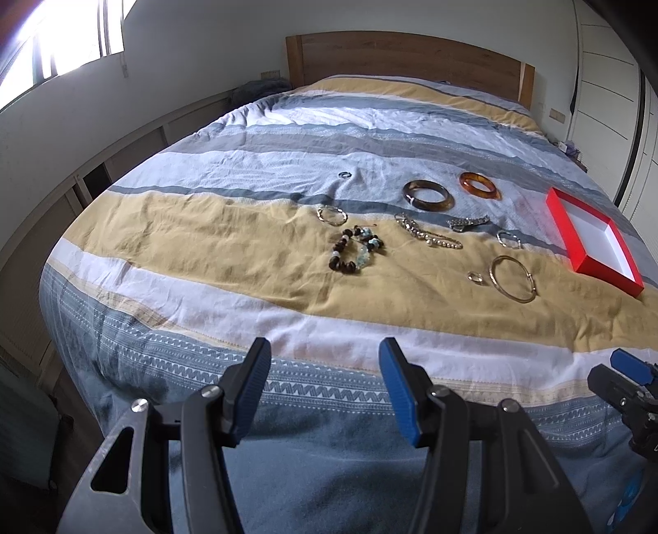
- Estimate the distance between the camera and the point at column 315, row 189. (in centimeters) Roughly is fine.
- Its depth is about 37 cm.
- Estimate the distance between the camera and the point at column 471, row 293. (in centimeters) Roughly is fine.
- Its depth is about 22 cm.
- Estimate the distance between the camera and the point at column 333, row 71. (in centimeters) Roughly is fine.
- Its depth is about 139 cm.
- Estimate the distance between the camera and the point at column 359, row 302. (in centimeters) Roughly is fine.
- Its depth is about 23 cm.
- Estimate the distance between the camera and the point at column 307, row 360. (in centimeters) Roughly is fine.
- Its depth is about 20 cm.
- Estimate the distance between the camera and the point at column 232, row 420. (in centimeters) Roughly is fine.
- Its depth is about 7 cm.
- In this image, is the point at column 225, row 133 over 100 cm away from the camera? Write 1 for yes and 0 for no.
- 0
